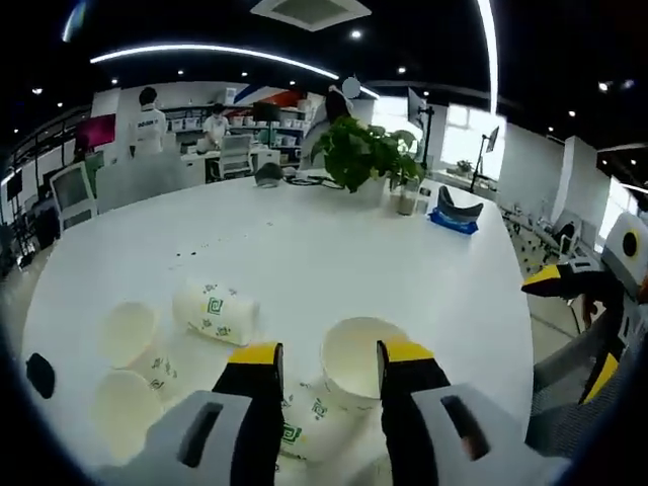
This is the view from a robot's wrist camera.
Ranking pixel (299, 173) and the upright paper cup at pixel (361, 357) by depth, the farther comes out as pixel (299, 173).
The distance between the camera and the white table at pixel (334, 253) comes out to 41 cm.
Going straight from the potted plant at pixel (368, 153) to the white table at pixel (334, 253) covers 33 cm.
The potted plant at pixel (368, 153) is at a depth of 57 cm.
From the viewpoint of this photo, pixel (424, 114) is 182 cm away.
